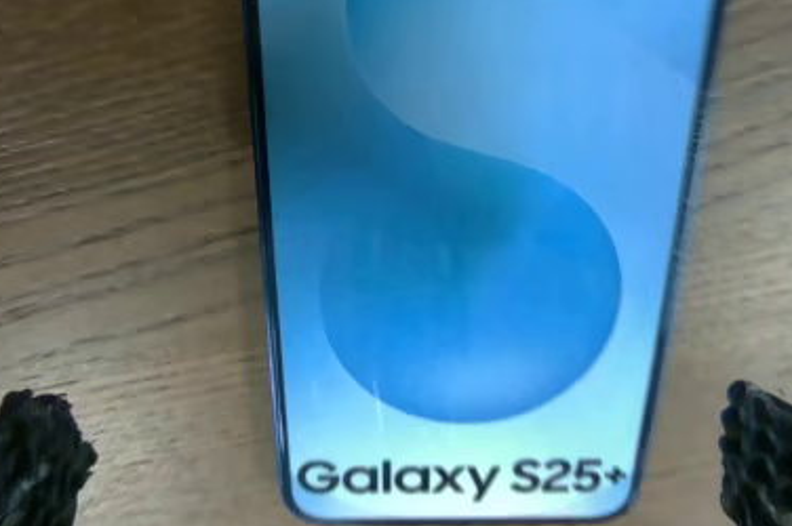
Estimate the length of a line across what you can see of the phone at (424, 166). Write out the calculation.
Actual size ~ 7.2 cm
Edge pixels: (258, 166), (691, 166)
Apparent size = 691 - 258 = 433 px
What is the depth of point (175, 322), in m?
0.13
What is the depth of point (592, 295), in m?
0.12
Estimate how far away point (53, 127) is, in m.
0.12
